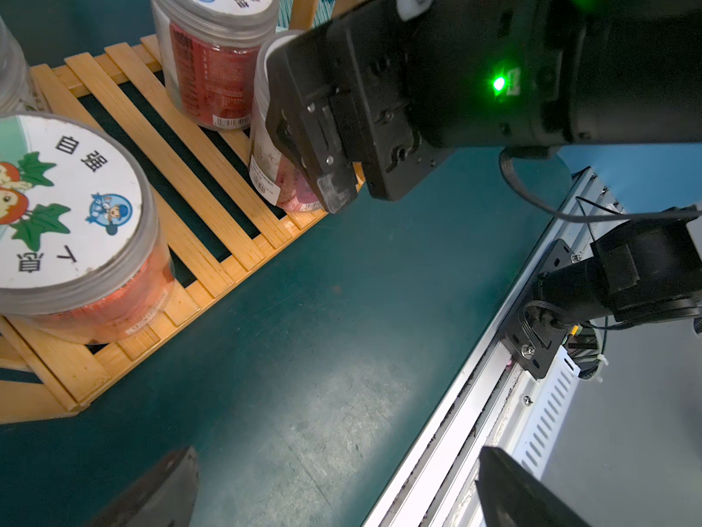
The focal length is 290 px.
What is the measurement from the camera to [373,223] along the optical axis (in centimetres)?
31.3

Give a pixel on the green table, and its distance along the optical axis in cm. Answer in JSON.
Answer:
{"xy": [332, 341], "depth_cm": 25.2}

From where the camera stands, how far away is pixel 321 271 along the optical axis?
270 millimetres

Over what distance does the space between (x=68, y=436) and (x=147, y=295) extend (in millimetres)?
101

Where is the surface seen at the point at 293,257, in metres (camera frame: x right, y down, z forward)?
(-0.052, -0.003, 0.263)

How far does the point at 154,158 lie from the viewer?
226mm

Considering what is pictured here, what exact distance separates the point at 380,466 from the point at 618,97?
0.251 metres

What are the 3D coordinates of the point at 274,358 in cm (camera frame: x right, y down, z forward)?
(-6.2, 7.1, 22.8)

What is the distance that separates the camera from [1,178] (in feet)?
0.361

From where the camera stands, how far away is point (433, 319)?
305 millimetres

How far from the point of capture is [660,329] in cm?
46.7

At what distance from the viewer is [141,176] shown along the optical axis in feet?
0.431

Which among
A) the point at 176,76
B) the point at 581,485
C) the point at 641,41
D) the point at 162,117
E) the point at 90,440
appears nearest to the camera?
the point at 641,41

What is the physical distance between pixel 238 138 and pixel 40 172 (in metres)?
0.167

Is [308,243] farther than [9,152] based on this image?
Yes

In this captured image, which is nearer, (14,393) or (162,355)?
(14,393)

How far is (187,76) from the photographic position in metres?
0.217

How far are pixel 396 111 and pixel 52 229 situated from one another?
14.3cm
